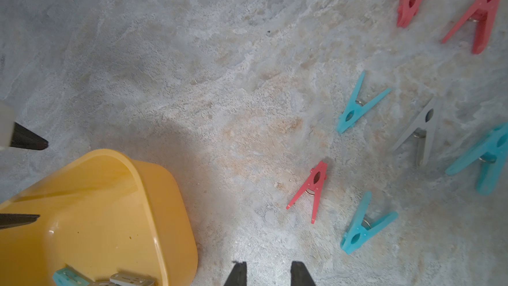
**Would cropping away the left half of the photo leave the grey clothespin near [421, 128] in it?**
yes

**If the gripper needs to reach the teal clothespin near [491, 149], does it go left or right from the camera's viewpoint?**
right

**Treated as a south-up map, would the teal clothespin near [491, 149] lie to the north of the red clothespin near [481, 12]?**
yes

